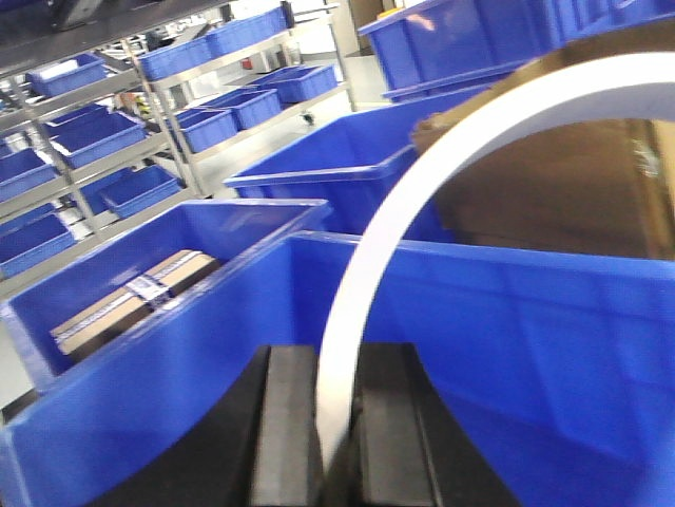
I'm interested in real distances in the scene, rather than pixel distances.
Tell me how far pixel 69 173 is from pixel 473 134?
266.1cm

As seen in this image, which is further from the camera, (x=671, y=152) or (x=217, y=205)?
(x=217, y=205)

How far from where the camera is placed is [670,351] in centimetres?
28.8

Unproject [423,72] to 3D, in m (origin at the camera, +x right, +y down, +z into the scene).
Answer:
(0.213, -0.343, 1.128)

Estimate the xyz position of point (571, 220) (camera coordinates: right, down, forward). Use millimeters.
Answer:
(246, -11, 523)

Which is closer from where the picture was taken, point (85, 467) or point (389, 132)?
point (85, 467)

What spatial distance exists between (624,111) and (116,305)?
803 mm

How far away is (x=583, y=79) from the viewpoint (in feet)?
0.362

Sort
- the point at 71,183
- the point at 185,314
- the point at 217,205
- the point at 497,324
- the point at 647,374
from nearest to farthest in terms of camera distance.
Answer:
1. the point at 647,374
2. the point at 497,324
3. the point at 185,314
4. the point at 217,205
5. the point at 71,183

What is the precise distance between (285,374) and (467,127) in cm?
6.4

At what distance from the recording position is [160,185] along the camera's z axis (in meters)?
2.775

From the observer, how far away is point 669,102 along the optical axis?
0.123 metres

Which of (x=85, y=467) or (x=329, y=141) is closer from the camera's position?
(x=85, y=467)

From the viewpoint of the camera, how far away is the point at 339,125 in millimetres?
1111

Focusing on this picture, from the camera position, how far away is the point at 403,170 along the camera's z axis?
0.691m

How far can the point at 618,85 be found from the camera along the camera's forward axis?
115 millimetres

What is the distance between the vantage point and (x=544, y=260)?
1.076 feet

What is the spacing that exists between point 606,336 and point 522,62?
30.53 inches

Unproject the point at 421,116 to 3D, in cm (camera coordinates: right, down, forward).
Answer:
(18.1, -21.5, 98.0)

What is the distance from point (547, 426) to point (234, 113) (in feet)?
8.708

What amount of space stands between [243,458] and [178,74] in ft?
9.206

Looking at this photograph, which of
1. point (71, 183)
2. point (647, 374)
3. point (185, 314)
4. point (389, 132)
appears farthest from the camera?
point (71, 183)

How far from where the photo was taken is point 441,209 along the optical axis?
27.30 inches
